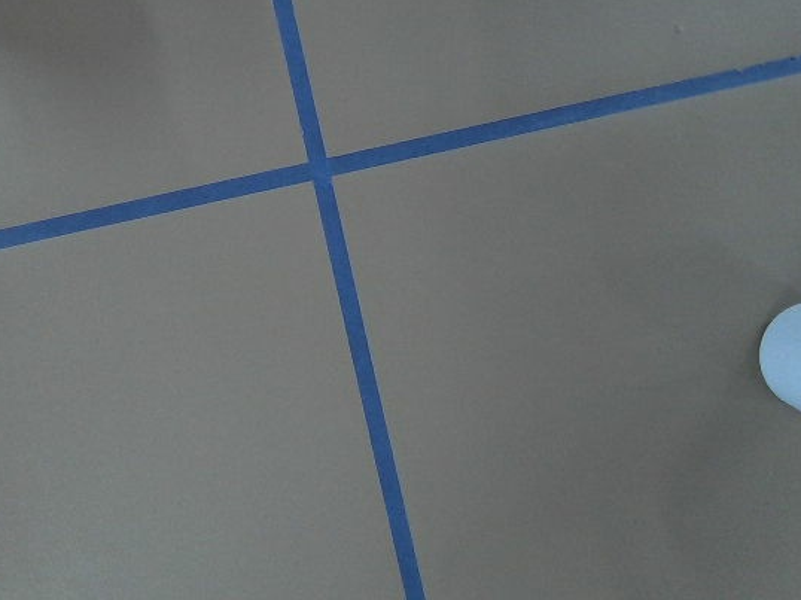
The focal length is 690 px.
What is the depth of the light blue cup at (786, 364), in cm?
36.7
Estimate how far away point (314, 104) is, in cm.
36.8
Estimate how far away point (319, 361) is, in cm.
36.8
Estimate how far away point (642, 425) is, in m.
0.374
